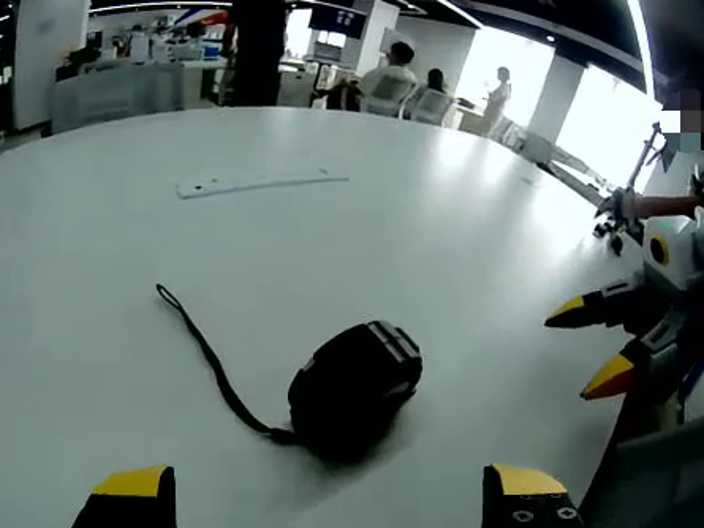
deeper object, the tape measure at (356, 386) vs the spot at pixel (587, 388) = the spot at pixel (587, 388)
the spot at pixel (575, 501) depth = 0.188 metres
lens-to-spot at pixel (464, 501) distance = 0.185 metres
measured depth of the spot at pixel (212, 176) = 0.486 metres
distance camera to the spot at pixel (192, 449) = 0.177 metres
